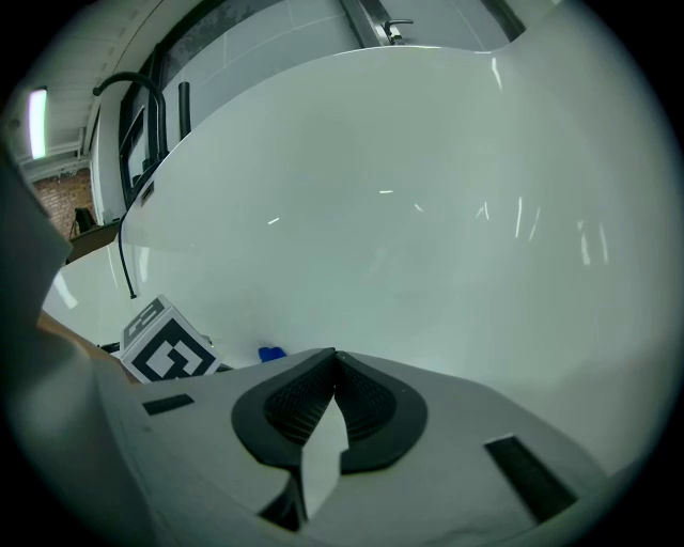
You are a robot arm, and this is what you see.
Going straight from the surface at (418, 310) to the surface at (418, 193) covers 12.0 cm.
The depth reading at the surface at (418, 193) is 13.5 cm.
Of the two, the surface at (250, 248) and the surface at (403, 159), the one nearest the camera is the surface at (403, 159).
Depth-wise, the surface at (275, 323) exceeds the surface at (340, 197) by 5.3 cm.
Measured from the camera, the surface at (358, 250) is 16.0 cm away.
